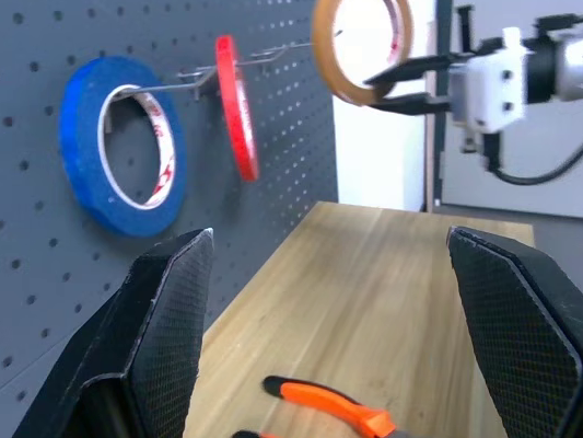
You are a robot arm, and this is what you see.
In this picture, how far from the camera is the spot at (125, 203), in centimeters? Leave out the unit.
26.2
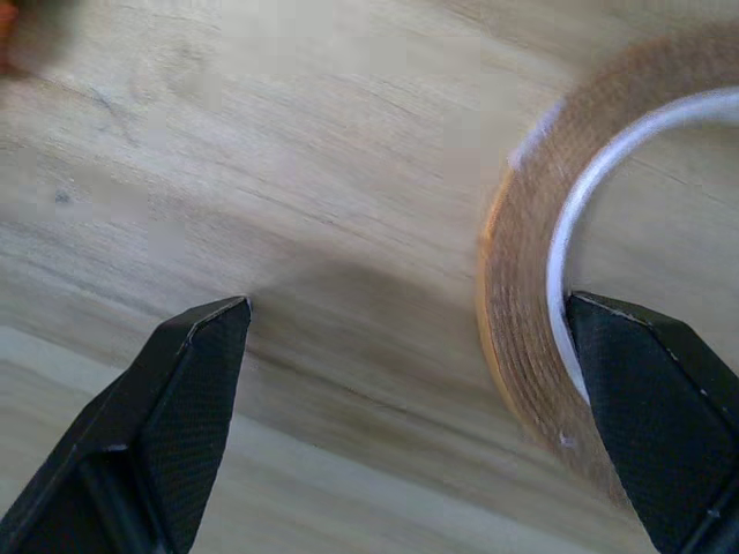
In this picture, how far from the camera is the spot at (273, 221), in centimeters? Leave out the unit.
10.2
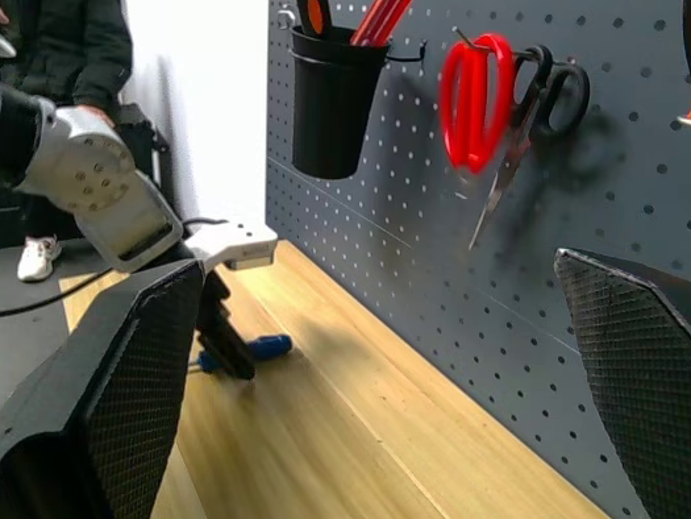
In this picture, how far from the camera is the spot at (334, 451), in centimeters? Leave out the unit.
39.5
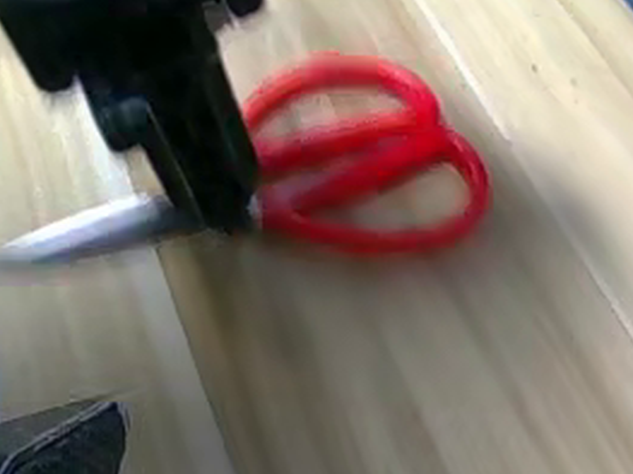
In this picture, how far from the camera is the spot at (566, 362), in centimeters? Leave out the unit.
29.1
